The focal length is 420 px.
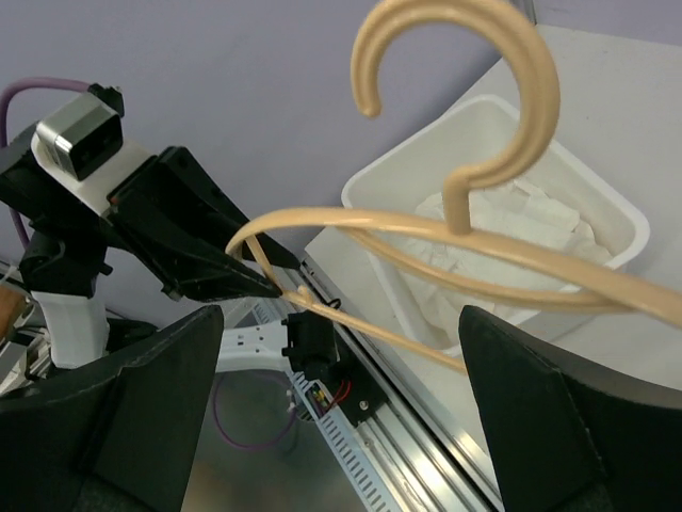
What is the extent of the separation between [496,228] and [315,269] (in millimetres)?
415

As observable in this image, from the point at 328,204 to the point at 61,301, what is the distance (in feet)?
1.905

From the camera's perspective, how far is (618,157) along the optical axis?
25.62 inches

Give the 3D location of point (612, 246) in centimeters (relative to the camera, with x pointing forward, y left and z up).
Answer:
(48.2, -31.1, 1.6)

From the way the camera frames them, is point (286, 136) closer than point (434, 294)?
No

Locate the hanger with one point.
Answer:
(486, 246)

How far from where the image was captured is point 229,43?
24.88 inches

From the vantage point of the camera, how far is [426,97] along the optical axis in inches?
34.85

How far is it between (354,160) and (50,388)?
32.91 inches

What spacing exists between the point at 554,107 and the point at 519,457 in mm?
91

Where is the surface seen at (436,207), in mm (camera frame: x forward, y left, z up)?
(720, -157, 92)

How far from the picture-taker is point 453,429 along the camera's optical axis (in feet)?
1.871

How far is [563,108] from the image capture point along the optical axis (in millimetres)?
751

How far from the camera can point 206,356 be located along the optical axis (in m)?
0.131

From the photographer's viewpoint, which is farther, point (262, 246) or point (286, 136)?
point (286, 136)

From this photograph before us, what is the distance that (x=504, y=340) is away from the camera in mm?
108

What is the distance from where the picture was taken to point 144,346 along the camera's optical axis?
10.5 cm

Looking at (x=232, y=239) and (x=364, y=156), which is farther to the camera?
(x=364, y=156)
